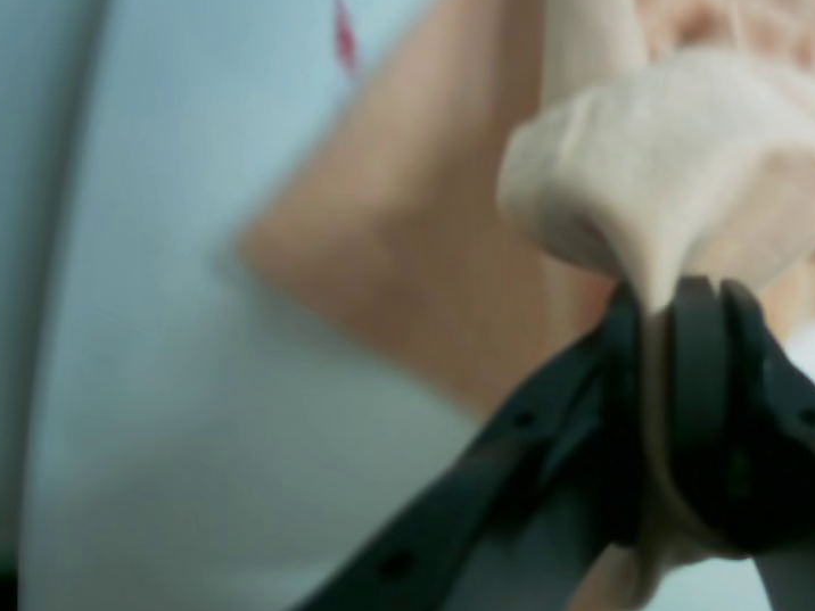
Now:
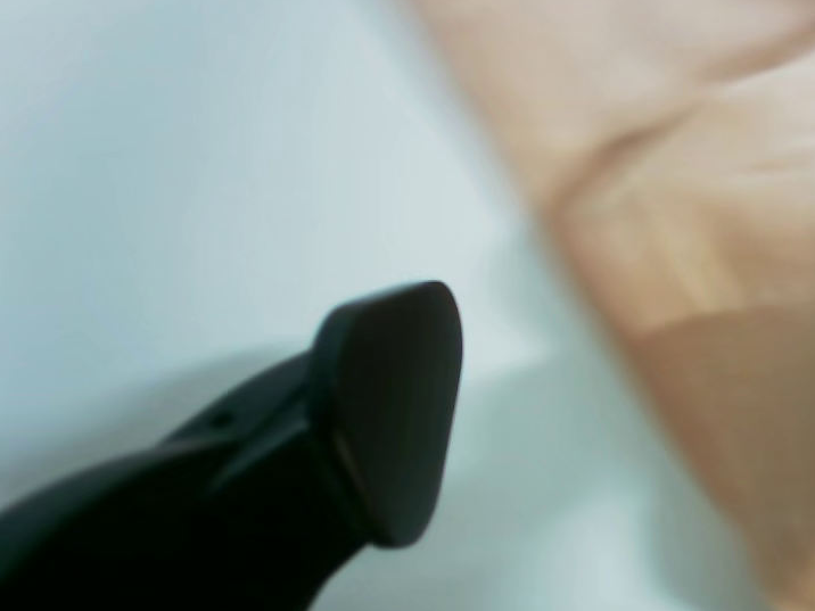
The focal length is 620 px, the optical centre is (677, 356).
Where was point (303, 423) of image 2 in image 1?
on the gripper
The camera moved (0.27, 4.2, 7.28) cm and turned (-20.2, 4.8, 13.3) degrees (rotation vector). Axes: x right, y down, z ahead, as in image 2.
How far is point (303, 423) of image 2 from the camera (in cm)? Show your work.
Same point in image 1: it moves with the camera, so can't triangulate
Estimated depth ~ 7.0 cm
